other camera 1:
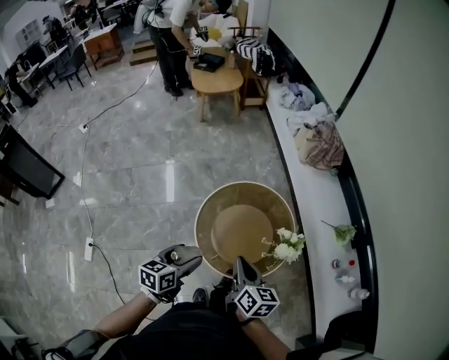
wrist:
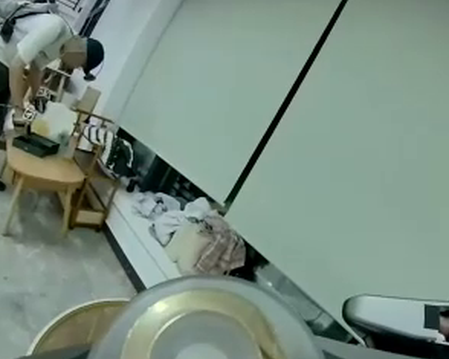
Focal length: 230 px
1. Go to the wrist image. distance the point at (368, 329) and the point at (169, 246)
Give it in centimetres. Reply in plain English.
The Euclidean distance from the point at (368, 329) to the point at (169, 246) measures 116.3 centimetres.
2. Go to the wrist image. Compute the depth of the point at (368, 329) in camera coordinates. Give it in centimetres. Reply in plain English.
The image puts the point at (368, 329) at a depth of 15.0 centimetres.
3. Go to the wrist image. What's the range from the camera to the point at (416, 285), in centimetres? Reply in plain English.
From where the picture was taken, the point at (416, 285) is about 71.0 centimetres away.
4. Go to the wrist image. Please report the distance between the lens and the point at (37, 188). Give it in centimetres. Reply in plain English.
Relative to the camera, the point at (37, 188) sits at a depth of 113.6 centimetres.
